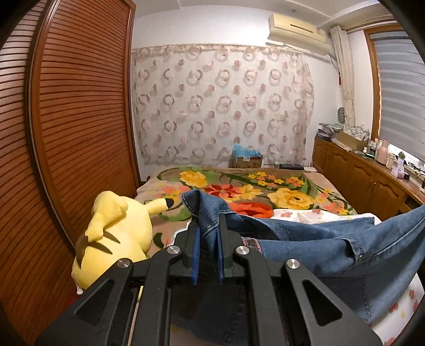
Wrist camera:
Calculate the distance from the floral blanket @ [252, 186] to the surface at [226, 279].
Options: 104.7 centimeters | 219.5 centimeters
104.7 centimeters

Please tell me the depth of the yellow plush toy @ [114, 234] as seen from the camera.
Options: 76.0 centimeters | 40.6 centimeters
40.6 centimeters

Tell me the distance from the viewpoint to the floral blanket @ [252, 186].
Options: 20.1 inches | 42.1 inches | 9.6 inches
42.1 inches

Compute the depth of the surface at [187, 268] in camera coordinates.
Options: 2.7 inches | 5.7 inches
2.7 inches

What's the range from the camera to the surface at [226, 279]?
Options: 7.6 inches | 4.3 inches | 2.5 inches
2.5 inches

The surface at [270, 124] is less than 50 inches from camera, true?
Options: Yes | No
No

